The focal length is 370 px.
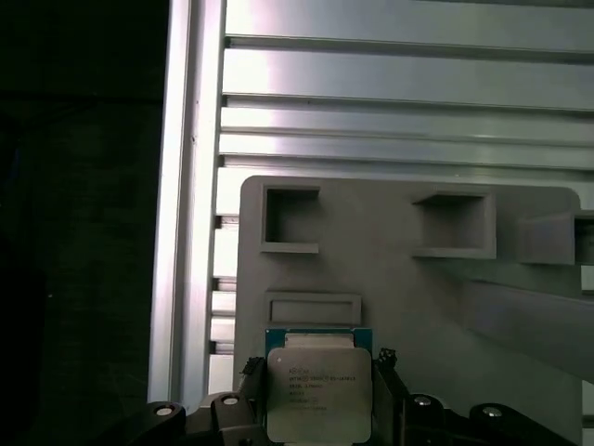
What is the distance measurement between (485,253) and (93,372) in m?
1.173

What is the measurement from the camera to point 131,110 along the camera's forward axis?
108.6 centimetres

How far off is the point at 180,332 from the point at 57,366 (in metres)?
1.076

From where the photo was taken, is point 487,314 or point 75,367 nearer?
point 487,314

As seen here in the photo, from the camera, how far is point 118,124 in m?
1.085

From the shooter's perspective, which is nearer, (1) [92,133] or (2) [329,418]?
(2) [329,418]

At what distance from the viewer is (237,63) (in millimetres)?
243

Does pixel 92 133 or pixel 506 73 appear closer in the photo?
pixel 506 73

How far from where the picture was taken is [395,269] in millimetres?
230

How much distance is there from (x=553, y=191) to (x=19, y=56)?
4.606 ft

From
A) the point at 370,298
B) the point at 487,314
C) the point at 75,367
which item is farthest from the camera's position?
the point at 75,367

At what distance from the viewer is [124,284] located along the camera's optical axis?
106.5cm

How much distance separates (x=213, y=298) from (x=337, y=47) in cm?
18.5

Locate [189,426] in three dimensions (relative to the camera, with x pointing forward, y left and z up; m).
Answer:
(0.105, 0.030, -0.057)

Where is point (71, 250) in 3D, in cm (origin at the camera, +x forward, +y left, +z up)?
(107.2, 66.1, -6.6)

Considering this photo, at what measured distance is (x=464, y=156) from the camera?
24.2 cm

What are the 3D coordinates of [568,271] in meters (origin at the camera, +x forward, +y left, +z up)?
(0.232, -0.174, -0.028)

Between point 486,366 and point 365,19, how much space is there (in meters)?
0.238

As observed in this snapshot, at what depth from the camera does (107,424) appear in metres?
1.049

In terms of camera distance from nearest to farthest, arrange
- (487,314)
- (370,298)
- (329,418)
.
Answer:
(329,418)
(487,314)
(370,298)

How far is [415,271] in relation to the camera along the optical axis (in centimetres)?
23.0

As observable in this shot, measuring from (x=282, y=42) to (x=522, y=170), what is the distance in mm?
182

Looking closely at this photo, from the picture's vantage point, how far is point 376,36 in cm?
24.4
